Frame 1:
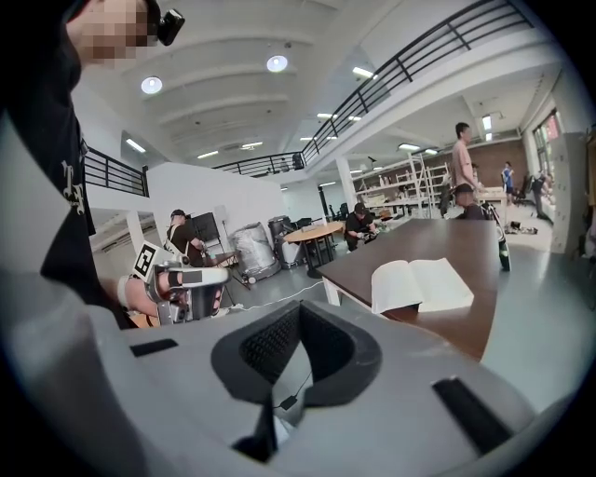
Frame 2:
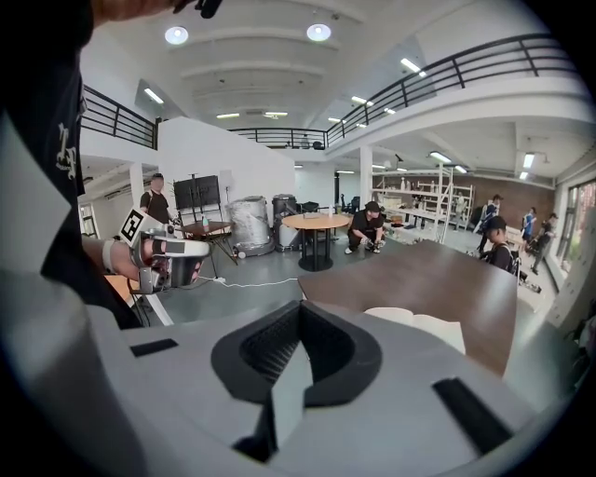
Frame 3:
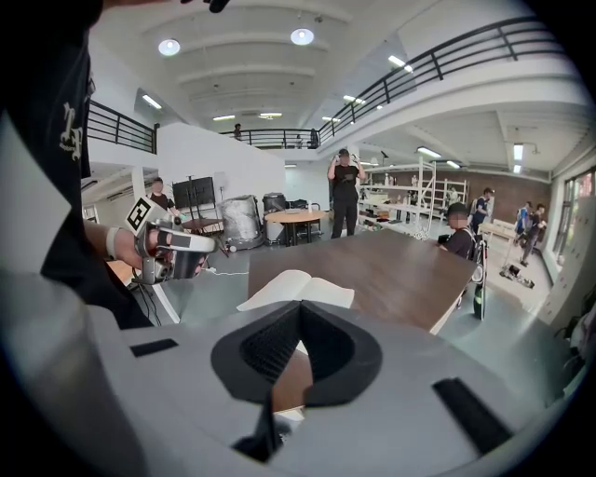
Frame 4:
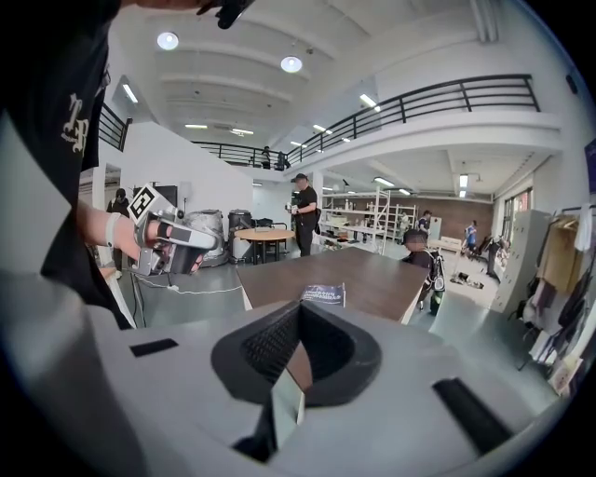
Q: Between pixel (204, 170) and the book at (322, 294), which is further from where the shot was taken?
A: Pixel (204, 170)
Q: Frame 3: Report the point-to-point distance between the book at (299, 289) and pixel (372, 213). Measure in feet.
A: 12.5 ft
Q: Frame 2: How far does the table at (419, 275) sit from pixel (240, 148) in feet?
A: 14.1 ft
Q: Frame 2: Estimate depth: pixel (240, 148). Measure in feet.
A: 10.8 ft
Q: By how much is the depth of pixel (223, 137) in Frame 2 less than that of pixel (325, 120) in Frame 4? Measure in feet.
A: 8.6 ft
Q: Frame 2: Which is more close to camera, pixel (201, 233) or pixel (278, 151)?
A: Pixel (201, 233)
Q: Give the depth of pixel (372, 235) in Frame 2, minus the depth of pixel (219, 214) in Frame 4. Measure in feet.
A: -1.2 ft
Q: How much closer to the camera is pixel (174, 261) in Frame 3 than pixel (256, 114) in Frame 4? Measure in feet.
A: 17.4 ft
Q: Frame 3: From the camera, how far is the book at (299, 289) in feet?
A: 1.6 ft
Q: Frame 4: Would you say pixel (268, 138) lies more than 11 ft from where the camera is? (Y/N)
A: Y
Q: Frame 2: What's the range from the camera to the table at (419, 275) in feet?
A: 1.9 ft
